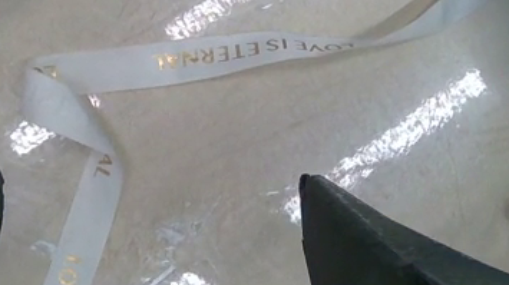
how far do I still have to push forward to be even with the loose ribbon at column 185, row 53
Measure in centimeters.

about 14.8 centimeters

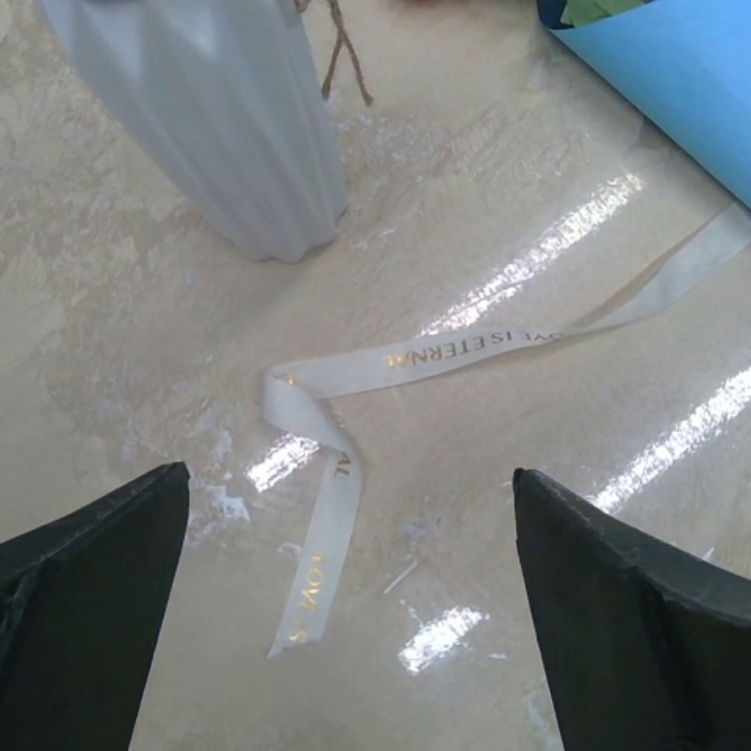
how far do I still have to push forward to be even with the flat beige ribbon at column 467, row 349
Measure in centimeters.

about 17.3 centimeters

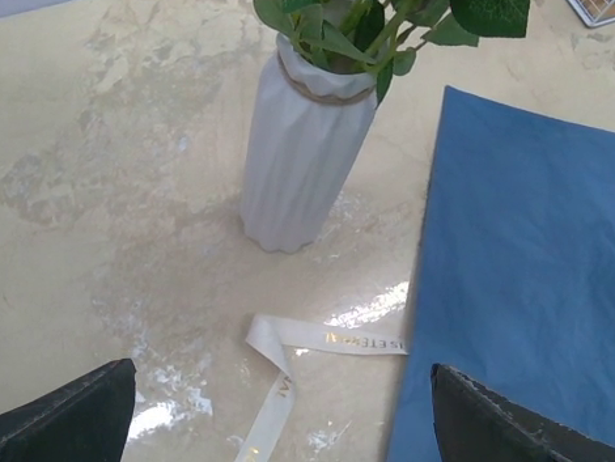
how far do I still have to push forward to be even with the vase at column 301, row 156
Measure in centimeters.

about 20.3 centimeters

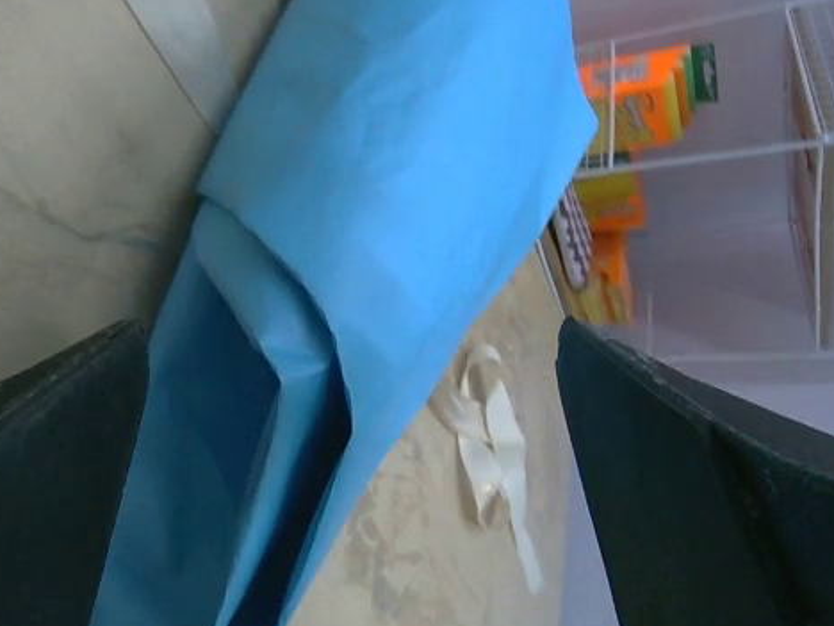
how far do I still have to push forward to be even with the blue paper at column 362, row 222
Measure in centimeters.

about 4.8 centimeters

